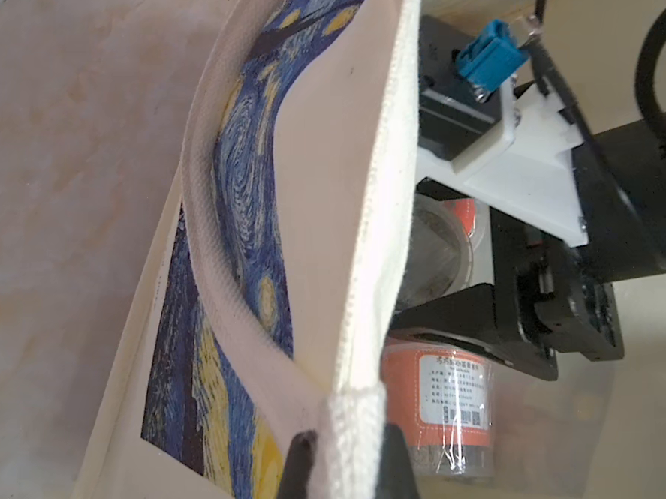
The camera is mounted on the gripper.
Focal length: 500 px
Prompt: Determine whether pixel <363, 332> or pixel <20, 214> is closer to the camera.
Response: Pixel <363, 332>, by the look of it.

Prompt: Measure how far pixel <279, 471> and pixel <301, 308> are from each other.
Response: Close to 0.028 m.

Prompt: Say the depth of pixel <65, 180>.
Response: Estimated at 0.410 m.

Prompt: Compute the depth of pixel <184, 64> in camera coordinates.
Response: Around 0.437 m.

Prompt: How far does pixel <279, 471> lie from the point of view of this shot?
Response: 0.099 m.

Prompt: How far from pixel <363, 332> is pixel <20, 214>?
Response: The distance is about 0.409 m.

